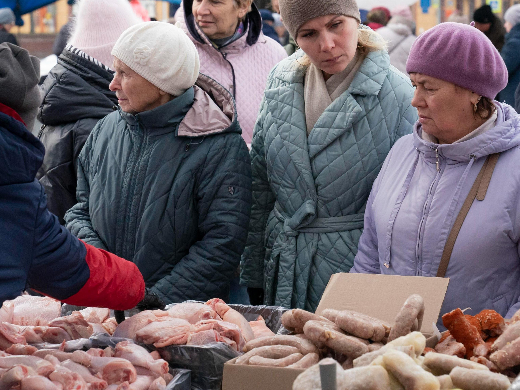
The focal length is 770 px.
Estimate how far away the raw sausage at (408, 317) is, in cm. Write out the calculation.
Edge pixels: (415, 293), (395, 338)
True size ≈ 13.6 cm
Size in pixels = √((415 − 395)² + (338 − 293)²) = 49 px
Distance = focal length × true size ÷ size in pixels = 770 × 13.6 ÷ 49 = 213.7 cm
